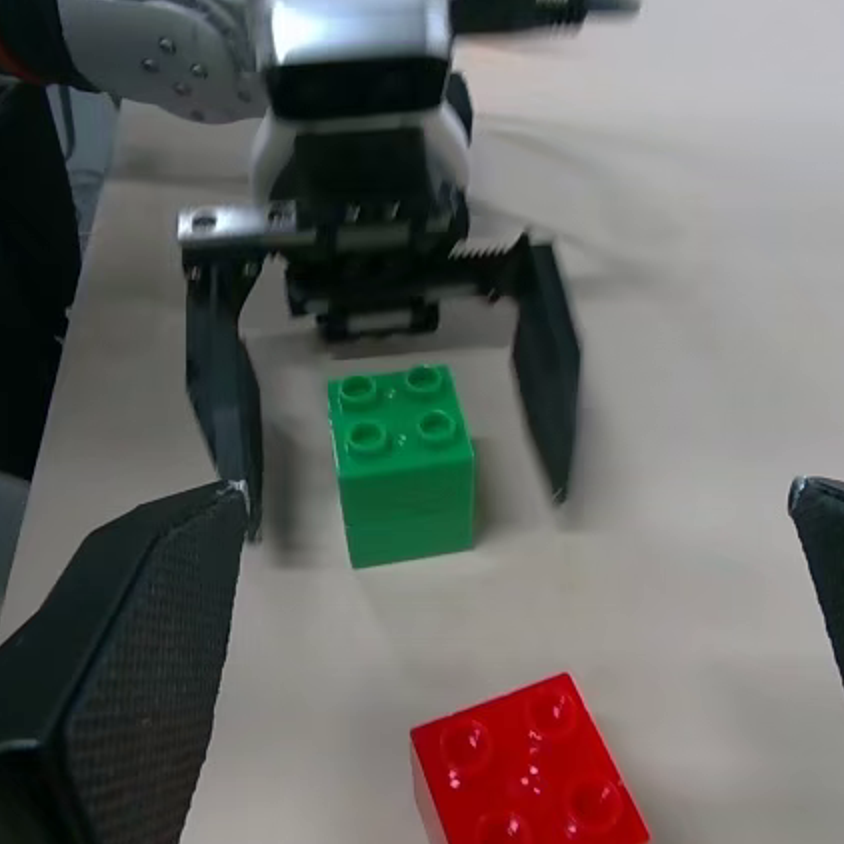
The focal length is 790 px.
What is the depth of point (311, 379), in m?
0.238
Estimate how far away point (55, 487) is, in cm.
21.3
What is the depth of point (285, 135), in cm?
19.4
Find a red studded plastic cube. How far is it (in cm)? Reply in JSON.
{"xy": [529, 813], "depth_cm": 12.6}
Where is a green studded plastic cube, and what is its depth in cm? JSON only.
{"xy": [401, 435], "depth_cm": 18.0}
